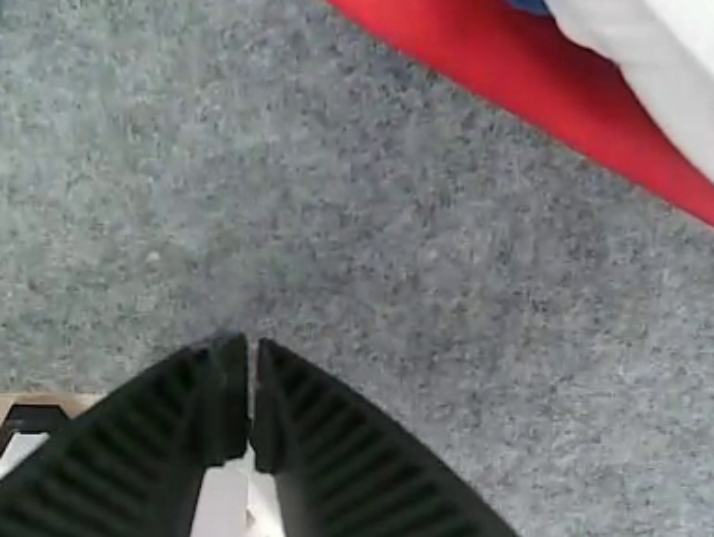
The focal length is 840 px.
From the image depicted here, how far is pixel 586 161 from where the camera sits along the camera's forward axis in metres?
0.209

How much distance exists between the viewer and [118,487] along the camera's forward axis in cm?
9.7

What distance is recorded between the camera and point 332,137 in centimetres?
20.2

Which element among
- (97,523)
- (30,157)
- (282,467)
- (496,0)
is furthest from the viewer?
(30,157)

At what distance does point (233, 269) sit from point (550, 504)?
0.119m

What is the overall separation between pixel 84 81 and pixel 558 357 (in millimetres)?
143

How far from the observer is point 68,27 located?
187 mm

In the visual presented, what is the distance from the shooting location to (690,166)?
0.168 meters

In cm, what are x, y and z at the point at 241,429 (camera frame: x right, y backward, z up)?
(-1.8, -13.0, -2.5)

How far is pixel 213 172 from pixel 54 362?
0.234 feet

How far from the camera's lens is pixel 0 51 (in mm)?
188

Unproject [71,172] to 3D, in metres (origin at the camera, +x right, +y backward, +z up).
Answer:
(-0.070, -0.202, 0.024)

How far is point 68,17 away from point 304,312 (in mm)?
94

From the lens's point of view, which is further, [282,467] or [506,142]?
[506,142]

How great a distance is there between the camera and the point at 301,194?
208 mm

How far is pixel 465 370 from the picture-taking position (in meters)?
0.234

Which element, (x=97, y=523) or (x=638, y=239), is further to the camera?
(x=638, y=239)

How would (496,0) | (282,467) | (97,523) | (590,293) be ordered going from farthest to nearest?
(590,293) > (496,0) > (282,467) > (97,523)

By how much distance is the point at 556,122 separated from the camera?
0.552 feet

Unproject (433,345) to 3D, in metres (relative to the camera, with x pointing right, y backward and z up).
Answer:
(0.021, -0.230, -0.021)

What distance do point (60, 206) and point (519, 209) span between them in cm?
11.5

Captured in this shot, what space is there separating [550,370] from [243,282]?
8.8 centimetres
